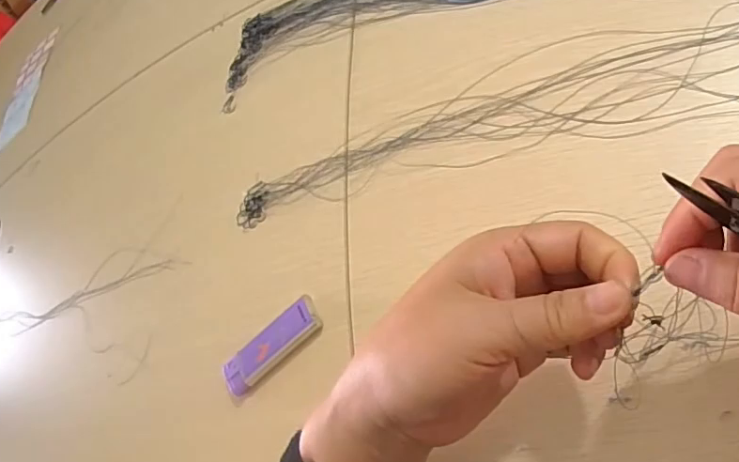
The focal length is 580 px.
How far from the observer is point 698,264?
16.5 cm

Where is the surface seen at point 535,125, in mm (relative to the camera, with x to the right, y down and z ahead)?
(94, -64, 330)

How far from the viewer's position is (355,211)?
0.363 meters

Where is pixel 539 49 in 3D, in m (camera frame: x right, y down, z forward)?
(0.099, -0.119, 0.349)

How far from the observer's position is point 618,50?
0.325 m

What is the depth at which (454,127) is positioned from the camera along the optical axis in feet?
1.157

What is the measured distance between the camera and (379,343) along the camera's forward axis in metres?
0.206

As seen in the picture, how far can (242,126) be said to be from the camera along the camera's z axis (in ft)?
1.460

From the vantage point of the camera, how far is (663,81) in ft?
1.001

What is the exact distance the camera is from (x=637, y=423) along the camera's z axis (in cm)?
24.7

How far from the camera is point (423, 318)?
0.198 meters
